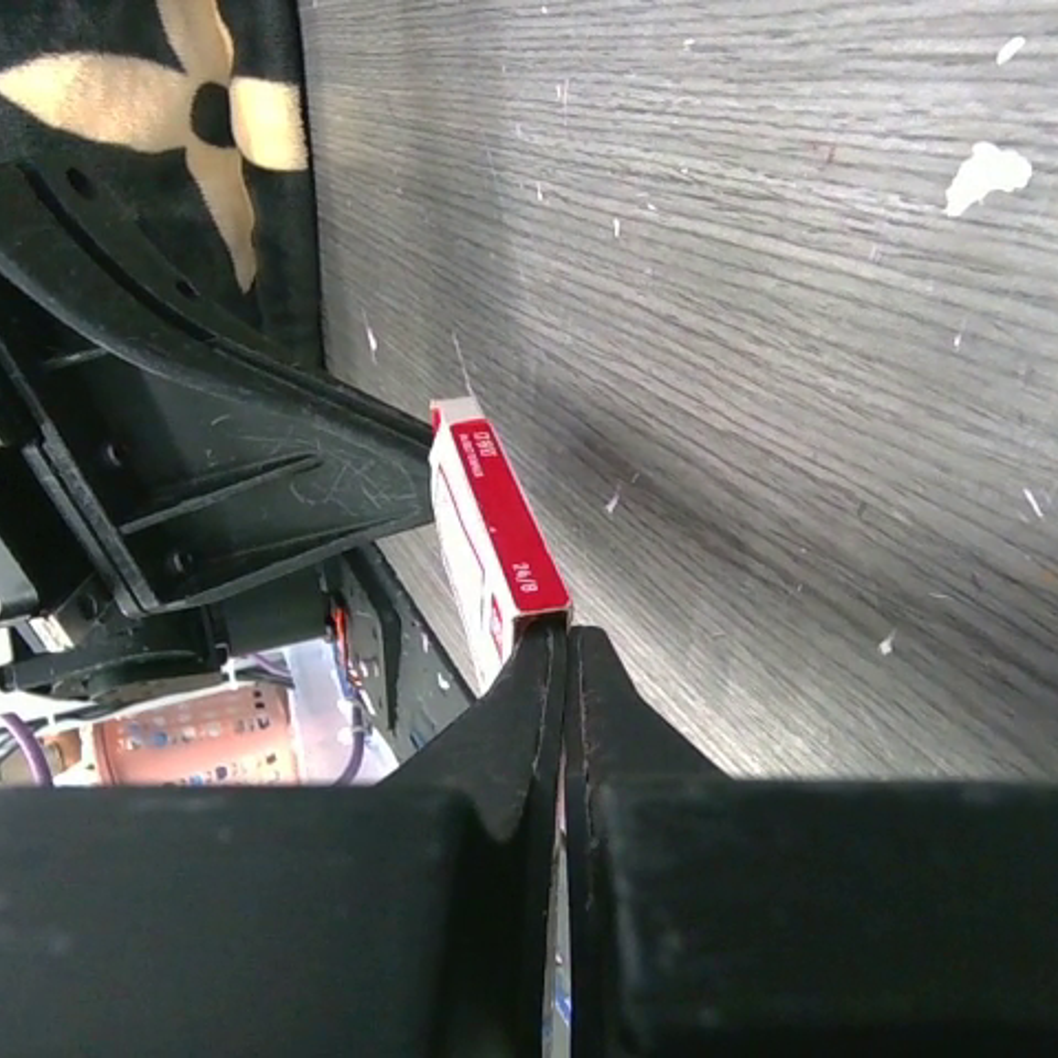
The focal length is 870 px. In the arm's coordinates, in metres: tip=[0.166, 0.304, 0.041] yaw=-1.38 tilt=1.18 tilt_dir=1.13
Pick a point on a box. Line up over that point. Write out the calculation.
Box: at (505, 578)
Where the gripper would land: (715, 610)
Gap right in the image ≈ -0.001 m
Gap up in the image ≈ 0.014 m
Image right, in the arm's axes = (cos(yaw), sin(yaw)) = (cos(-1.38), sin(-1.38)) = (0.190, -0.982)
Image up, in the arm's axes = (-sin(yaw), cos(yaw)) = (0.982, 0.190)
Move = gap right · image right + gap up · image up = -0.001 · (0.190, -0.982) + 0.014 · (0.982, 0.190) = (0.014, 0.004) m
Target = tip + move = (0.166, 0.304) + (0.014, 0.004) = (0.180, 0.308) m
Distance to move = √(0.014² + 0.004²) = 0.015 m
Lined up already (within 0.02 m)? 0.015 < 0.02, so yes
